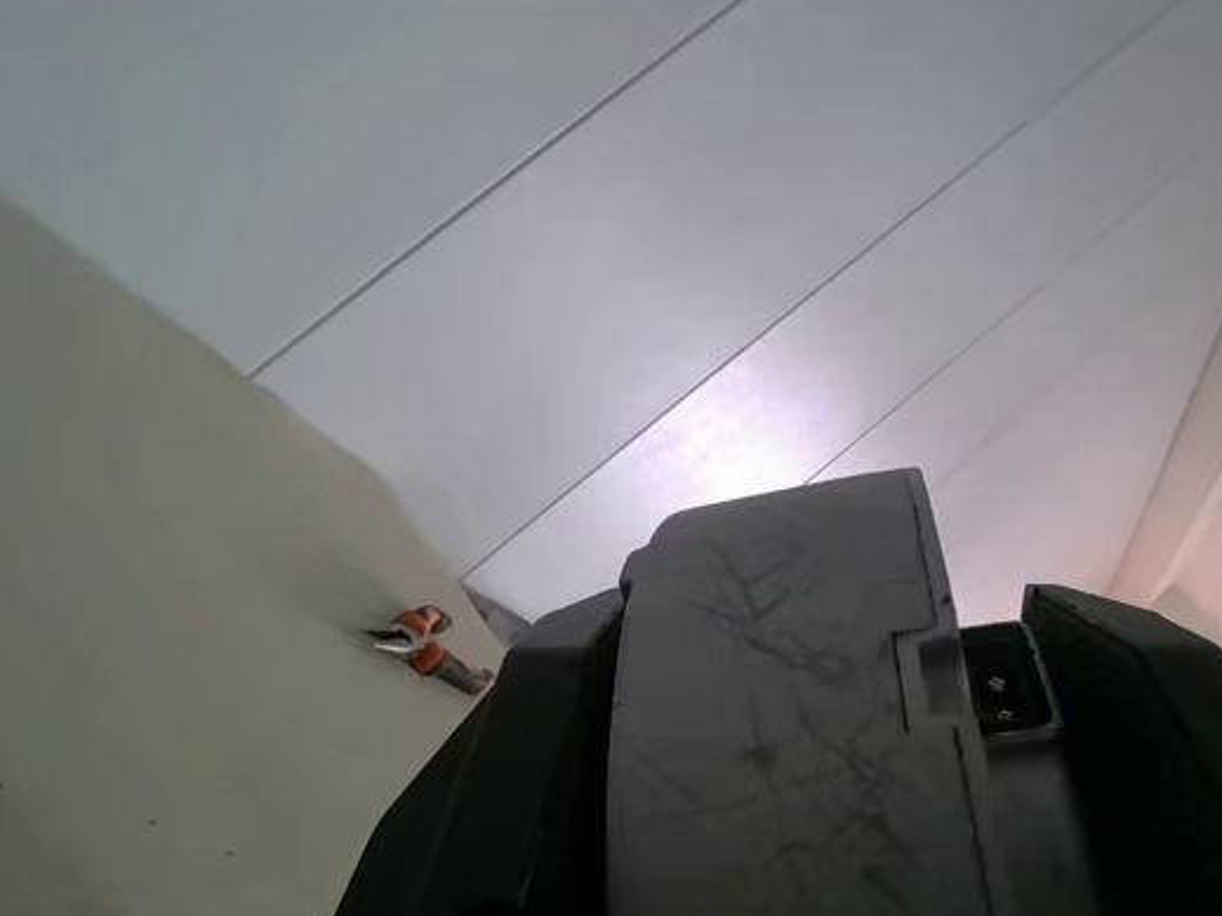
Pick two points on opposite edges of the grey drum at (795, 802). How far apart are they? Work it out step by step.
True span ≈ 2.8 cm
Edge pixels: (608, 824), (978, 782)
Apparent span = √((978 - 608)² + (824 - 782)²) = 372 px
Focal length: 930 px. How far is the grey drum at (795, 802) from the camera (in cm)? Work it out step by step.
Depth = focal length × true span / apparent span = 930 × 2.8 / 372 = 7.0 cm
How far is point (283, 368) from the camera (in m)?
0.73
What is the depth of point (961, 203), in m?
0.98
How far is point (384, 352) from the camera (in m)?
0.78
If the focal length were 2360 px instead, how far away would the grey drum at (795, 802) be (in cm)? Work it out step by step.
Depth = focal length × true span / apparent span = 2360 × 2.8 / 372 = 17.8 cm
